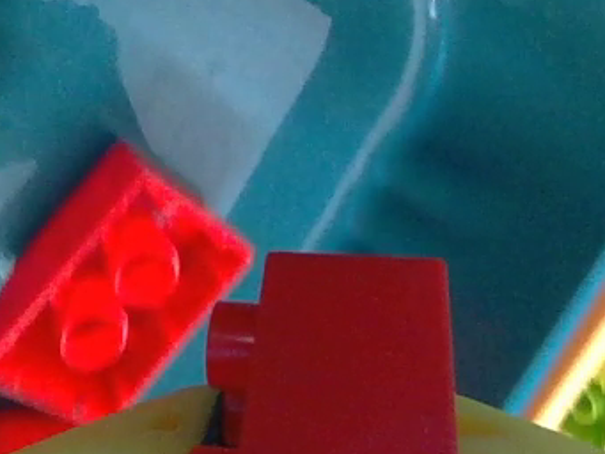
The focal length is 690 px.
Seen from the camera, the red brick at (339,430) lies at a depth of 6.3 cm.
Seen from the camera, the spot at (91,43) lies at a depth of 13.3 cm.
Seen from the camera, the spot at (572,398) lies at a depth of 15.0 cm.
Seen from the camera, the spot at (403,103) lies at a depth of 17.2 cm.
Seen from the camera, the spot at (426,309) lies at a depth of 7.1 cm.
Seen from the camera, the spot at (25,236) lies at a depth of 14.4 cm.
